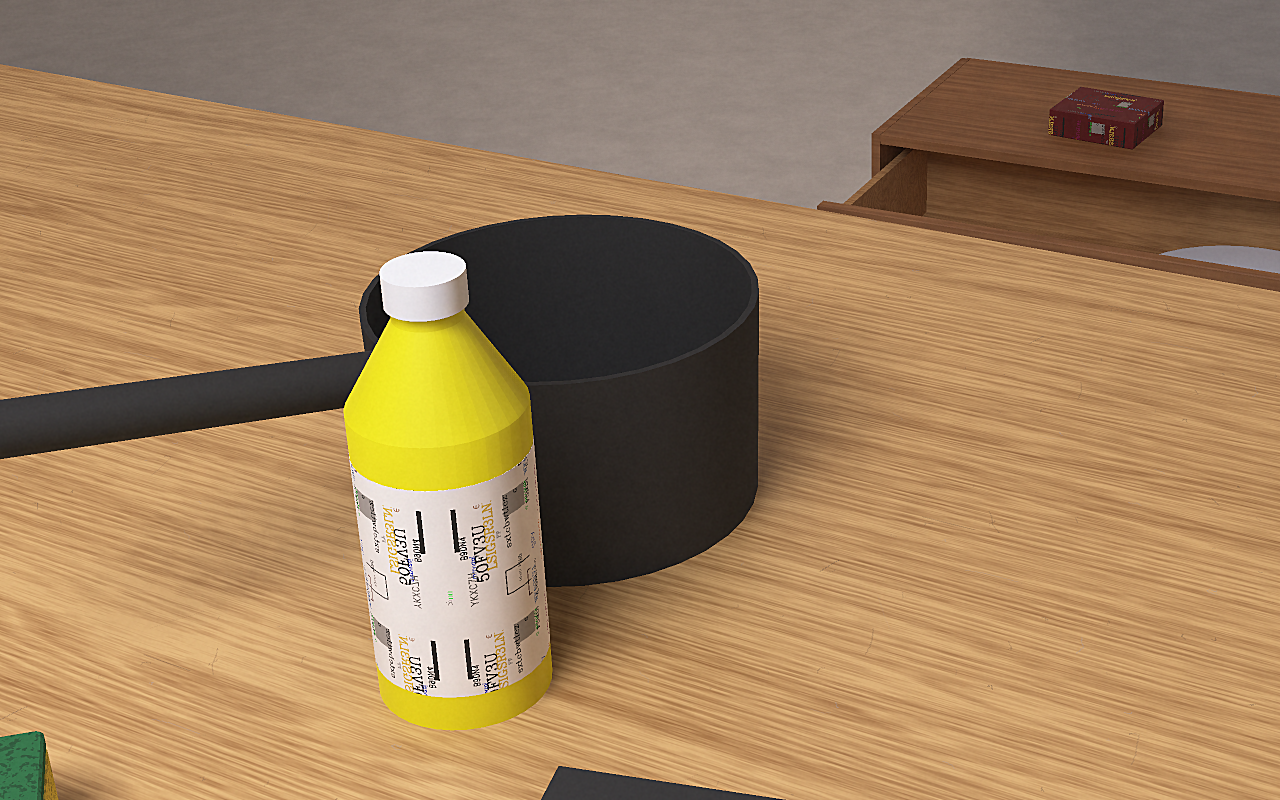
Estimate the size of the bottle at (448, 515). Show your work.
Actual size ≈ 17.9 cm
Opposite edges: (419, 252), (472, 728)
Size in pixels = √((472 - 419)² + (728 - 252)²) = 479 px
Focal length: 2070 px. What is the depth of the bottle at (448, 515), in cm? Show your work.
Depth = focal length × actual size / size in pixels = 2070 × 17.9 / 479 = 77.4 cm
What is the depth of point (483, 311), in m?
0.962
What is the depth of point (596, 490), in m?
0.831
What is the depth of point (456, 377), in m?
0.717
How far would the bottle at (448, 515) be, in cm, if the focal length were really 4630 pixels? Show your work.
Depth = focal length × actual size / size in pixels = 4630 × 17.9 / 479 = 173.0 cm
